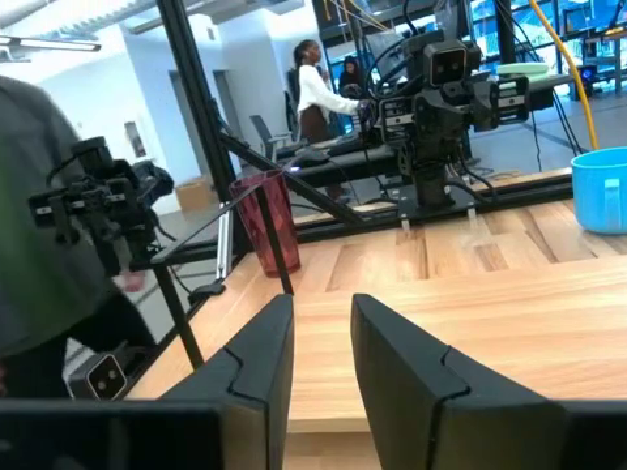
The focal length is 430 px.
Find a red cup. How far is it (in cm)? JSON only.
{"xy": [272, 180], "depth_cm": 64.2}
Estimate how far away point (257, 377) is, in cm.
6.4
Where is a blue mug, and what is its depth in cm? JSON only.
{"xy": [614, 171], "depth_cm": 48.1}
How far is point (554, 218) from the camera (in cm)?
61.0
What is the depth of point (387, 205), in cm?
88.7
